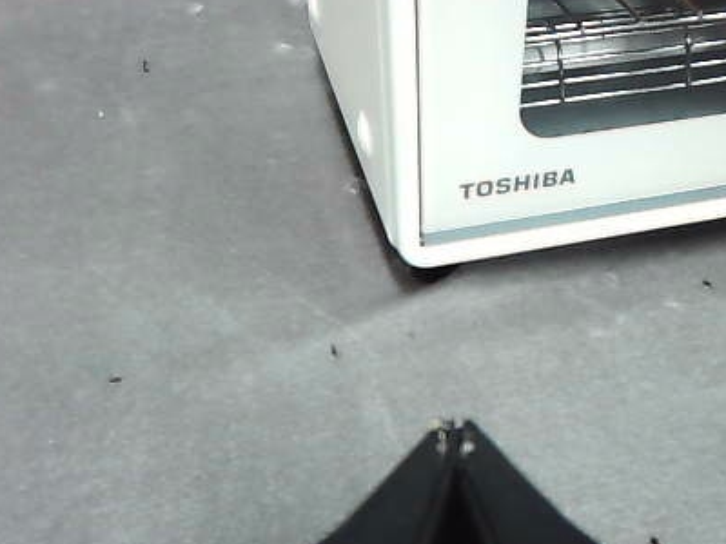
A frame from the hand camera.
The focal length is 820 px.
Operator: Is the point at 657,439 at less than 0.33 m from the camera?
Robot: Yes.
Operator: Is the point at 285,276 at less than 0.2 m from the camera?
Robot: No.
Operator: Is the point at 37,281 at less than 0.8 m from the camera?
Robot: Yes.
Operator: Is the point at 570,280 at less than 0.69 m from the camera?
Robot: Yes.
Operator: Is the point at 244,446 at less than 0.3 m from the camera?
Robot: Yes.
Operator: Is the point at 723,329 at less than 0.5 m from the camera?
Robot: Yes.
